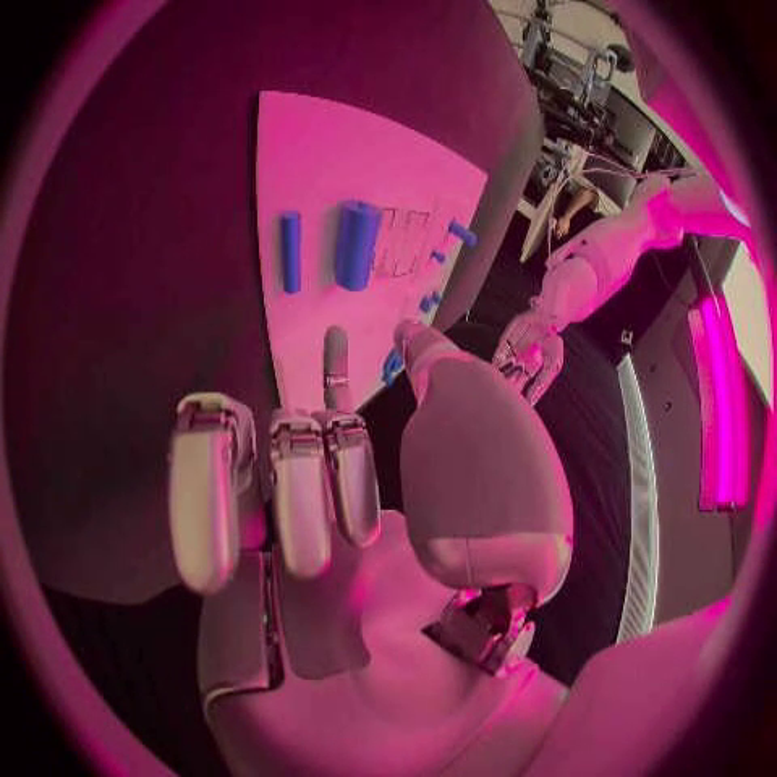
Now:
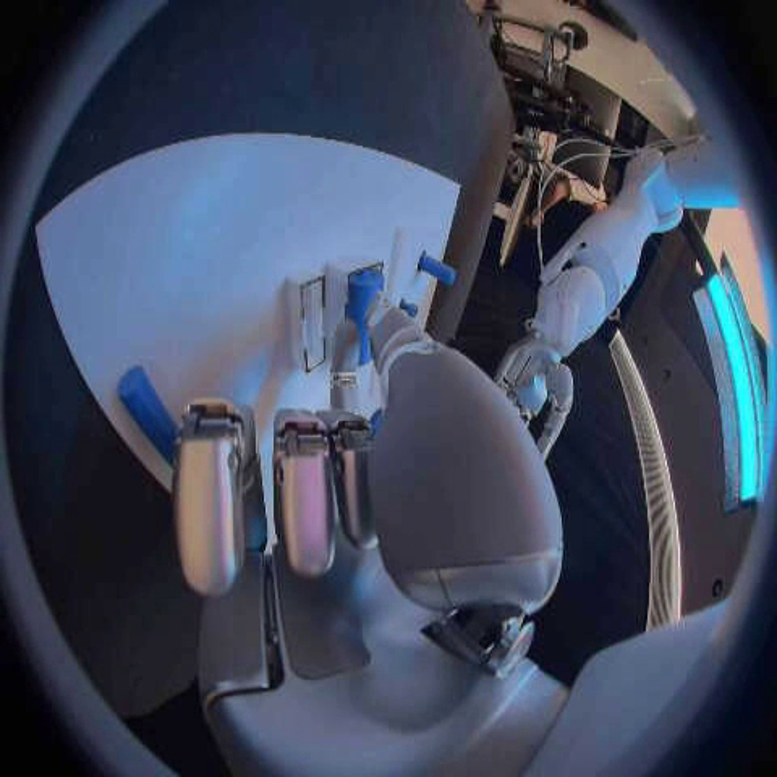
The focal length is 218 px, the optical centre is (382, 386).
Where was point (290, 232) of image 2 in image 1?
[376, 175]
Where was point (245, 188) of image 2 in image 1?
[360, 140]
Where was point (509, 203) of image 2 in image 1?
[535, 203]
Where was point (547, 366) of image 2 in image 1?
[544, 336]
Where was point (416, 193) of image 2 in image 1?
[453, 173]
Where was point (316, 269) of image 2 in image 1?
[385, 204]
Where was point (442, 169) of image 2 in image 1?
[474, 159]
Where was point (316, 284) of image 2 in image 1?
[386, 211]
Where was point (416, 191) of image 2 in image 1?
[453, 171]
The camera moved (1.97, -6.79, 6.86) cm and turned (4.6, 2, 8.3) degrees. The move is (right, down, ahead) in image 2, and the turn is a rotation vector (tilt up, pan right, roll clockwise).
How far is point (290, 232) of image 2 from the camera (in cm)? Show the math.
Match in image 1: (376, 175)
Lens distortion: too large to triangulate
Depth by eye ≈ 10.5 cm
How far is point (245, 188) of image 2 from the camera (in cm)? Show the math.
Match in image 1: (360, 140)
Lens distortion: too large to triangulate
Depth by eye ≈ 7.3 cm
